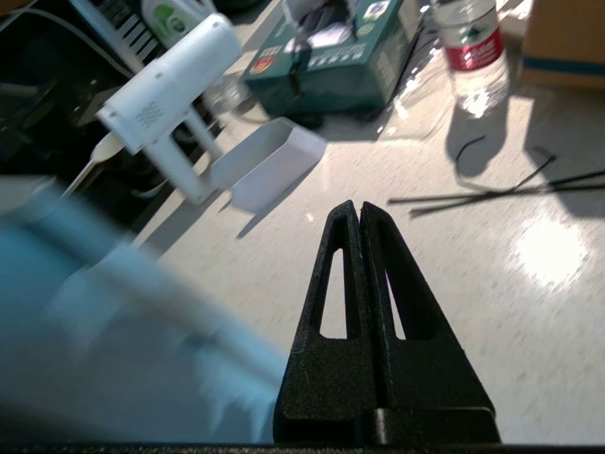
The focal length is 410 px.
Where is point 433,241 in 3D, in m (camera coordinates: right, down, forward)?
(0.137, 0.015, 0.416)

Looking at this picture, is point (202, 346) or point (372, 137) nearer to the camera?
point (202, 346)

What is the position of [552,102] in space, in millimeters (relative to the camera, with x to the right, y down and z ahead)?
(290, -145, 453)

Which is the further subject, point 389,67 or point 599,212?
point 389,67

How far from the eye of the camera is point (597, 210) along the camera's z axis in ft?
1.17

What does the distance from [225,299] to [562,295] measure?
13.84 inches

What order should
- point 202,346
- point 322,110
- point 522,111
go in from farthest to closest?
point 322,110 > point 522,111 > point 202,346

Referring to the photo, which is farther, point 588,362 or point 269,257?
point 269,257

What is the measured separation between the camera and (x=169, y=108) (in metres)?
0.58

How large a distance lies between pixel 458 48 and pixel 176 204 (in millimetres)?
478

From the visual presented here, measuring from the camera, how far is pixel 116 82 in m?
0.89

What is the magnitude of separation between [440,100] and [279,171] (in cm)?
23.9

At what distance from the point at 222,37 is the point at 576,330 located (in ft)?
1.82

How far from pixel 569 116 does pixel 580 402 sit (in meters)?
0.30

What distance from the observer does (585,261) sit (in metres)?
0.34

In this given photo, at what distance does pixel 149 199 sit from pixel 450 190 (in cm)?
51.6

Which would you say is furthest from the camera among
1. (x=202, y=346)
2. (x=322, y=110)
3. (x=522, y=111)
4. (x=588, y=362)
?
(x=322, y=110)

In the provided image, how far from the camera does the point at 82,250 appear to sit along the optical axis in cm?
12.6

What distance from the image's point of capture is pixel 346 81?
57.8 cm

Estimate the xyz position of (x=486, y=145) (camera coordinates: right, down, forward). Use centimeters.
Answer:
(21.5, -9.5, 46.1)

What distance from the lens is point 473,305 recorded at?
0.35 m

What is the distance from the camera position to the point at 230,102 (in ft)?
2.15

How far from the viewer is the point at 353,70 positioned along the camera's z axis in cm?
55.7
